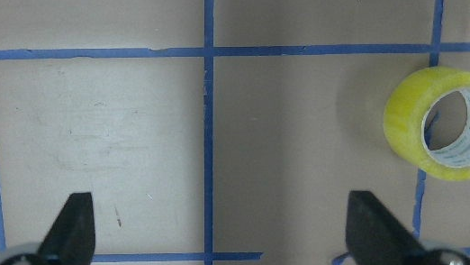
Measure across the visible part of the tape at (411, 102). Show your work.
Actual size ≈ 10.7 cm
Edges: (426, 68), (426, 172)
Size in pixels = 172 − 68 = 104 px
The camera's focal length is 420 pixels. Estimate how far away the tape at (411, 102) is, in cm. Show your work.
Depth = focal length × actual size / size in pixels = 420 × 10.7 / 104 = 43.2 cm
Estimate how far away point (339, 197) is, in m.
0.478
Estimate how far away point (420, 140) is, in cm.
41.5
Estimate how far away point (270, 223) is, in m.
0.483
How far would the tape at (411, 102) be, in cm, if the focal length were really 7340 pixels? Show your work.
Depth = focal length × actual size / size in pixels = 7340 × 10.7 / 104 = 755.2 cm
